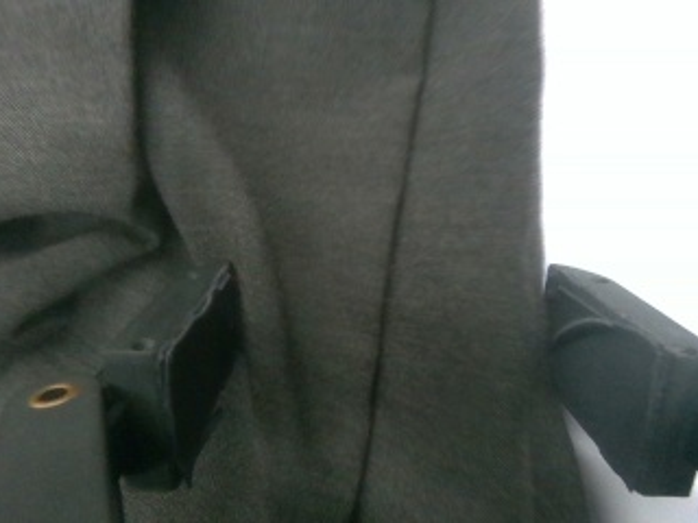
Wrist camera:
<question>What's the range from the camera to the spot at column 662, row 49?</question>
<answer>roughly 13.2 centimetres</answer>
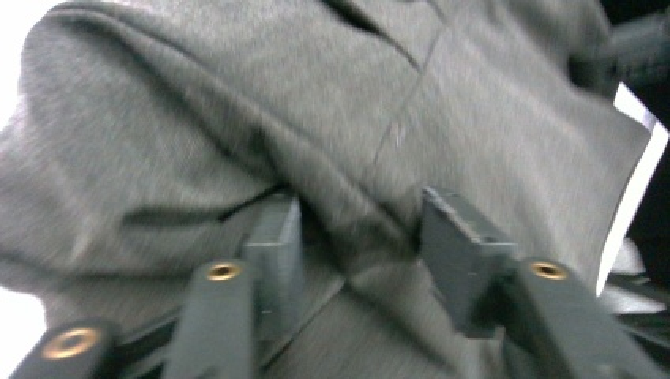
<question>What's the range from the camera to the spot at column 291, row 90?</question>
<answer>roughly 9.5 centimetres</answer>
